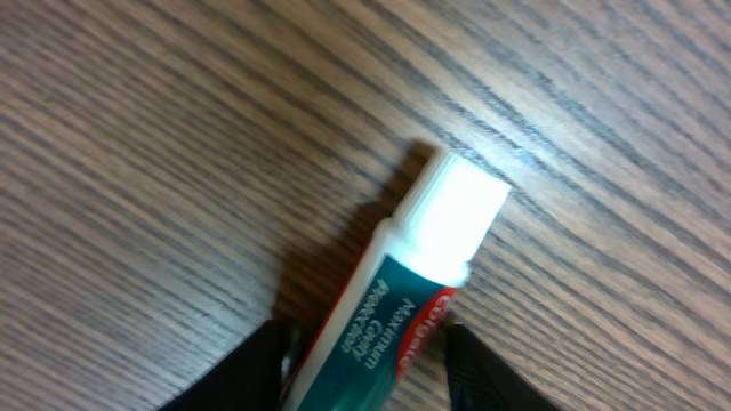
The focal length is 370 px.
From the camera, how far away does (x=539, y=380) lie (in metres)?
0.105

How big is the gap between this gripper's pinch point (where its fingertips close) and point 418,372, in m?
0.022

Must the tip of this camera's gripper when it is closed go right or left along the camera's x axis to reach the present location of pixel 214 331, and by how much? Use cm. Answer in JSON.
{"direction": "left", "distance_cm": 4.0}

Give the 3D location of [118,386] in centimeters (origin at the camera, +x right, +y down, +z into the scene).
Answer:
(-7.0, 5.1, 10.3)

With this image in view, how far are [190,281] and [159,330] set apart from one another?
0.69 inches

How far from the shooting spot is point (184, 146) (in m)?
0.089

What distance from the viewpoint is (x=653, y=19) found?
0.084m

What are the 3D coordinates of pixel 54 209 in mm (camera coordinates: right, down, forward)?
(-78, 1, 92)

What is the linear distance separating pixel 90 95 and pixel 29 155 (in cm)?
2.2

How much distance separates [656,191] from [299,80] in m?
0.093

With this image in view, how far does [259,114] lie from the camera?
0.287 feet

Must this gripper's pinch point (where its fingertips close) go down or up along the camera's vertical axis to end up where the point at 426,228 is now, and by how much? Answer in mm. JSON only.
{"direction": "up", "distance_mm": 29}

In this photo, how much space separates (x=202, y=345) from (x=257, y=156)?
2.14 inches

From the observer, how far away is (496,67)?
86 mm

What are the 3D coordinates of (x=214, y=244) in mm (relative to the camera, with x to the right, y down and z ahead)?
(-39, 10, 95)

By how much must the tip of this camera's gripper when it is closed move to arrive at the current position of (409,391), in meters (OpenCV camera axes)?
(0.013, 0.019, 0.010)

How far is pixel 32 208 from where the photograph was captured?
9.2cm

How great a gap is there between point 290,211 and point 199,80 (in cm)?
3.7

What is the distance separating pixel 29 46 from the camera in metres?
0.084

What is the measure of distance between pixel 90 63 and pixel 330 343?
8.4 centimetres

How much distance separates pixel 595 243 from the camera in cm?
9.6

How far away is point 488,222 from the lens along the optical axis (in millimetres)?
75
